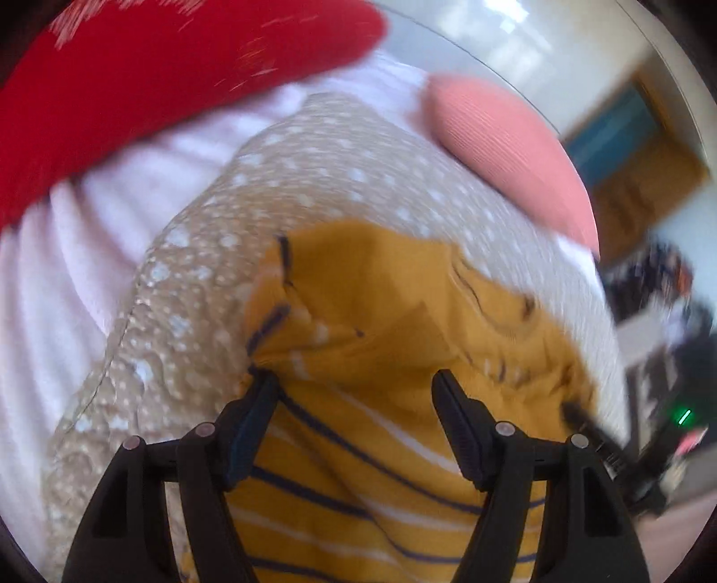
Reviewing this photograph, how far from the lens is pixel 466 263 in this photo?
0.825 ft

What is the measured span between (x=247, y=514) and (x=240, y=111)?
0.33m

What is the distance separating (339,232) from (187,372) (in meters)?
0.12

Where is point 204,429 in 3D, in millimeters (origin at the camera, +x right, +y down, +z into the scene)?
(-47, 40, 70)

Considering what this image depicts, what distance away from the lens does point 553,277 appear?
14.21 inches

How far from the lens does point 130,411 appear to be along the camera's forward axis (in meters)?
0.09

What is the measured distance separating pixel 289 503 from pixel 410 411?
0.248 feet

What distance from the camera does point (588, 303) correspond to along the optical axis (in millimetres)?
416

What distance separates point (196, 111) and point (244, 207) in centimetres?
12.0

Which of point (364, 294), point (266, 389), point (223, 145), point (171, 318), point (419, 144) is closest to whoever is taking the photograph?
point (266, 389)

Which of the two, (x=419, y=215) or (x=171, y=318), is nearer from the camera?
(x=171, y=318)

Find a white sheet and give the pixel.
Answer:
(67, 269)

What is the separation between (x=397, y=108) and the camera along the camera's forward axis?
0.43m

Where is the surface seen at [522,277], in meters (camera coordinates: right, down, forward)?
(0.213, -0.029, 0.303)

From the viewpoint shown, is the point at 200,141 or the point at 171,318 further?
the point at 200,141

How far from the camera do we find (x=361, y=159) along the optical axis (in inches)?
9.95

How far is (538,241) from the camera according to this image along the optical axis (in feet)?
1.28

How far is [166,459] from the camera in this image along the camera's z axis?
0.06 metres
